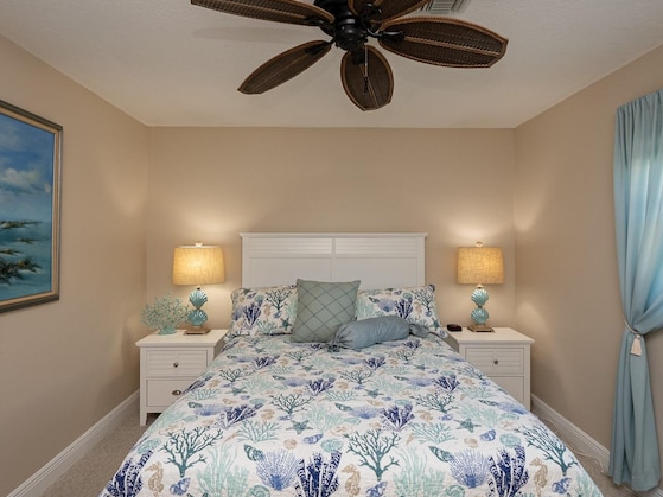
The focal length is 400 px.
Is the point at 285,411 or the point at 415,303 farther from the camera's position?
the point at 415,303

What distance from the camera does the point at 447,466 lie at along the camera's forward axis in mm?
1401

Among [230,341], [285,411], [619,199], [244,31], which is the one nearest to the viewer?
[285,411]

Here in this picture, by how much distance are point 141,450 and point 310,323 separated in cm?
148

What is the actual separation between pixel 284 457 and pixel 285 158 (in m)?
2.76

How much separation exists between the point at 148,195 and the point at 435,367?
291 centimetres

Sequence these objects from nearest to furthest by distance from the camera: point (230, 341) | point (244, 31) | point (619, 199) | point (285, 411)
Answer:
1. point (285, 411)
2. point (244, 31)
3. point (619, 199)
4. point (230, 341)

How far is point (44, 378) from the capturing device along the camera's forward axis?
2383 mm

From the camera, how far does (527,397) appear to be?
3206 mm

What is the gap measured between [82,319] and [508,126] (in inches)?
150

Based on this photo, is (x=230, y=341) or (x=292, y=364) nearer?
(x=292, y=364)

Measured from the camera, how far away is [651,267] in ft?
7.13

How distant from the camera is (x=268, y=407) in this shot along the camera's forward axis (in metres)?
1.73

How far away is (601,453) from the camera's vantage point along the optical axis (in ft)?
8.58

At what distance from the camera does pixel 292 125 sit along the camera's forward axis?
11.8ft

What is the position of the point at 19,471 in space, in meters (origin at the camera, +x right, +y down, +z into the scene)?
(-1.69, 1.21, 2.19)

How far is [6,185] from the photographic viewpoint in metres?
2.08

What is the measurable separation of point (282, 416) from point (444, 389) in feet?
2.56

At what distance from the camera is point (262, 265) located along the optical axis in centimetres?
360

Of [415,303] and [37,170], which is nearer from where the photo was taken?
[37,170]

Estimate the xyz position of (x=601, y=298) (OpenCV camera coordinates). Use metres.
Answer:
(1.77, 0.32, 2.64)

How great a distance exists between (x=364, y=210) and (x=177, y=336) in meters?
1.94

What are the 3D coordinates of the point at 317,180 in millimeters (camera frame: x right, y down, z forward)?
(-133, -628, 3689)
